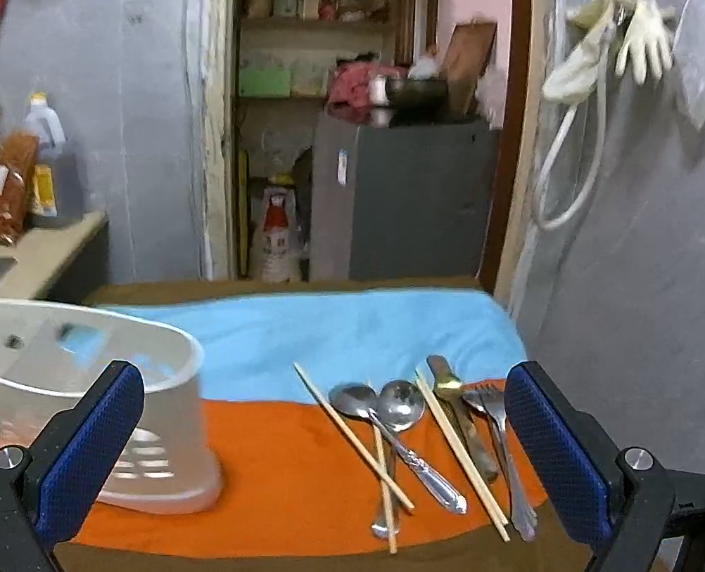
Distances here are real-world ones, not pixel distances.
Work out how far the spot at pixel x=534, y=346 is from the spot at pixel x=561, y=424. A rough figure will do.
=> 120 centimetres
How much distance separates the camera from the spot at pixel x=534, y=346? A rough figure will do.
=> 117 centimetres
the depth at the spot at pixel x=290, y=29? A rough figure will do.
=> 182 centimetres
depth from camera for the spot at pixel x=561, y=424
A rough figure will do.
=> 8 centimetres
Using depth, how far is the spot at pixel x=673, y=310 from the spot at pixel x=290, y=29? A rough figure will do.
=> 196 centimetres
Depth estimate for the spot at pixel x=629, y=15, please. A rough figure will do.
=> 60 centimetres
Are the camera and the spot at pixel x=371, y=559 separated by more than 40 centimetres?
=> no
